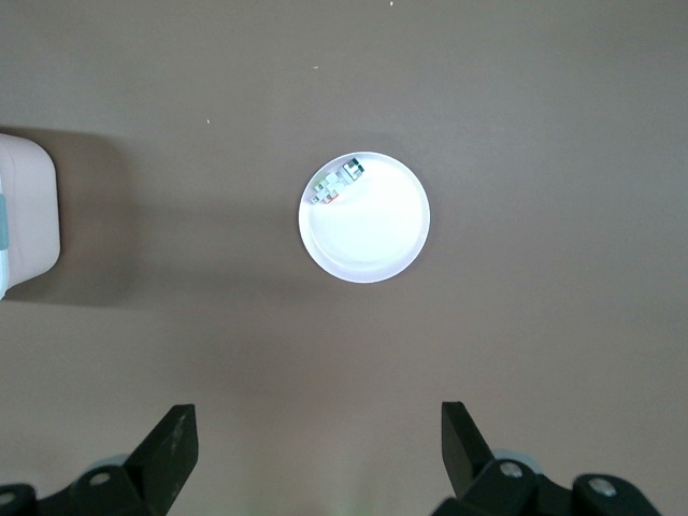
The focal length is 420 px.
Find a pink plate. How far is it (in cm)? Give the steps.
Pixel: (376, 237)
Edge pixels: (298, 217), (429, 217)
Size in pixels = 429 - 298 = 131 px
Real size: about 18.6 cm
Distance from the camera = focal length * real size / size in pixels = 420 * 18.6 / 131 = 59.6 cm
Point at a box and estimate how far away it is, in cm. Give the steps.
Pixel: (27, 215)
Edge pixels: (30, 141), (30, 278)
Size in pixels = 278 - 141 = 137 px
Real size: about 18.6 cm
Distance from the camera = focal length * real size / size in pixels = 420 * 18.6 / 137 = 57.0 cm
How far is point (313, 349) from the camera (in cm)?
64.5
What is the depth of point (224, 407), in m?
0.668
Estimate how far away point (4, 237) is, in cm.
47.0
